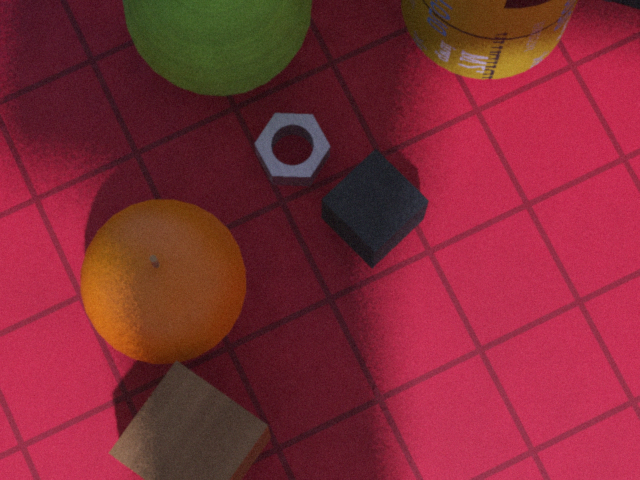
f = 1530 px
If you measured straight from the block at column 374, row 208 to the nut at column 287, row 128 with a ruler, what would you get in cm? Leave out the unit. 5.4
If I'm looking through this camera, how far away is the block at column 374, row 208 in cm? Leave out the unit. 57.7
How far off is pixel column 468, row 458 from whoever took this picture in cm? Leave out the unit. 58.4
What's the depth to pixel column 237, row 42 in cm? Leave out the unit. 56.2
